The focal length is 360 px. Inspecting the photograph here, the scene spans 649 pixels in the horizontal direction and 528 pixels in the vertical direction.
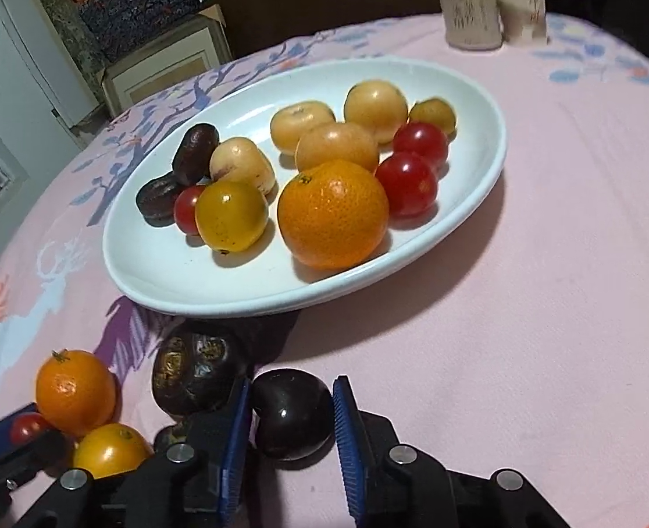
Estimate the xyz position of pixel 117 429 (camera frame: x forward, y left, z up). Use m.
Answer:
(0.112, 0.081, -0.064)

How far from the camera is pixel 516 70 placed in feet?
0.89

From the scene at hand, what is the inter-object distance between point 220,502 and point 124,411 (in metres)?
0.12

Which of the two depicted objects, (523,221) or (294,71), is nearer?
(523,221)

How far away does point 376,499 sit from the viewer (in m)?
0.06

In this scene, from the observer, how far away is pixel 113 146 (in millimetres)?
445

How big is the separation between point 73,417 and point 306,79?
30.0 cm

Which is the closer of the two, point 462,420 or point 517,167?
point 462,420

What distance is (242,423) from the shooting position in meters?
0.09

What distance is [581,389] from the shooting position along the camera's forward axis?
0.10 meters

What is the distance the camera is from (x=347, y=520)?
98mm

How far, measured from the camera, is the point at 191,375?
127mm

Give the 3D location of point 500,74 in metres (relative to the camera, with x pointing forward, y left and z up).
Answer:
(0.272, -0.167, 0.180)

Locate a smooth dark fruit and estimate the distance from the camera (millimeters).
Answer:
[292,414], 109 millimeters

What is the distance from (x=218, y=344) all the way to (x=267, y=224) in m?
0.08

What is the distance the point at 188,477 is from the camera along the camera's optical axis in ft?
0.22

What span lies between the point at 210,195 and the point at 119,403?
0.387 ft

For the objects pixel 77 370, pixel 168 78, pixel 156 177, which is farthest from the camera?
pixel 168 78

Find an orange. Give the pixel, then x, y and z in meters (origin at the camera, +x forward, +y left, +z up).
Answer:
(333, 213), at (0.132, -0.003, 0.019)

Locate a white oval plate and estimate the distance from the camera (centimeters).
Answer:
(186,278), 18.4 centimeters
